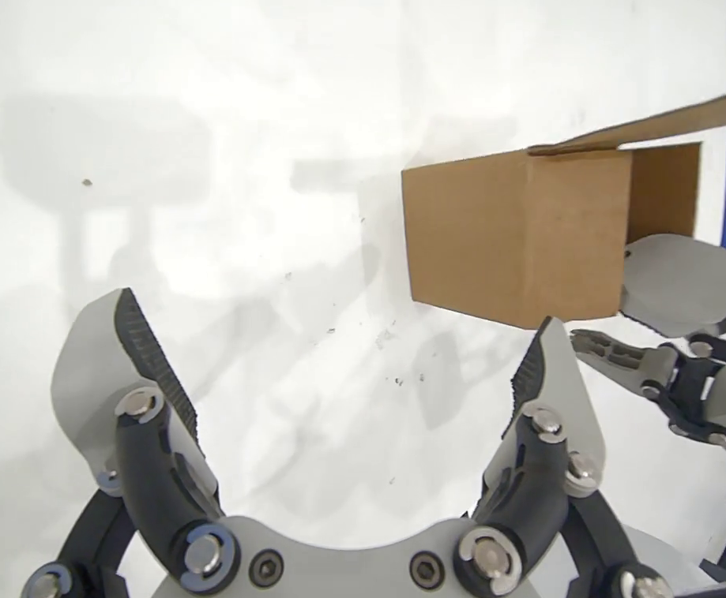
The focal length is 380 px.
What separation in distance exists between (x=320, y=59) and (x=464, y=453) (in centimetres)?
28.9

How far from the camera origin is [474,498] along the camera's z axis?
1.058 ft

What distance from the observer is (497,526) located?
64 mm

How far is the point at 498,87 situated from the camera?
0.25 metres

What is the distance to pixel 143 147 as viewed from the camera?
0.14 metres

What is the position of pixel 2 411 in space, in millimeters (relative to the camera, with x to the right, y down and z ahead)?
(-139, 43, 132)

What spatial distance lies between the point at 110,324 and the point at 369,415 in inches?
7.07

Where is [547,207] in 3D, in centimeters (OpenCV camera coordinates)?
(7.8, -3.9, 16.1)

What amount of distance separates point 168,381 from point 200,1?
0.15 meters

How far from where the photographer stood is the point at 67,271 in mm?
137

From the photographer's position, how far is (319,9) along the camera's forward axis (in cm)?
17.5

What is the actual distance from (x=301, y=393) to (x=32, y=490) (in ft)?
0.41

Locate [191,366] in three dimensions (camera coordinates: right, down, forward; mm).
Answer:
(-80, 31, 171)

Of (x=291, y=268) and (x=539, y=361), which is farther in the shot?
(x=291, y=268)

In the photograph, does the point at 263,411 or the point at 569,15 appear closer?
the point at 263,411

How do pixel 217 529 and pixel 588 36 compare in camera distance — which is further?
pixel 588 36

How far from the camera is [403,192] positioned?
0.726ft

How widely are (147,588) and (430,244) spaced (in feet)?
0.77

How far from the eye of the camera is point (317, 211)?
0.19 meters

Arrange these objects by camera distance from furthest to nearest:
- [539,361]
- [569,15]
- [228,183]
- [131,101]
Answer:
1. [569,15]
2. [228,183]
3. [131,101]
4. [539,361]

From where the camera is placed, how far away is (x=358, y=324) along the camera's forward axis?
0.726 ft

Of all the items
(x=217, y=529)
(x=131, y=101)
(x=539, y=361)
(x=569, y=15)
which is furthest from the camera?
(x=569, y=15)

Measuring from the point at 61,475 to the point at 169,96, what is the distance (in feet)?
0.54
